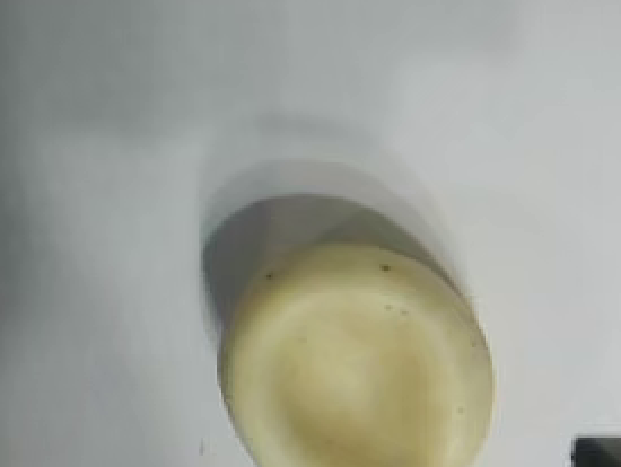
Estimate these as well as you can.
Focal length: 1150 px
how far away is the spot at pixel (380, 425) from the camera in this shot
Report lengths in cm.
=> 24.3
What depth would a depth sensor at the camera report for the spot at pixel (150, 179)? Report lengths in cm.
=> 26.3
Distance of the spot at pixel (7, 269) from camera < 44 cm?
=> yes
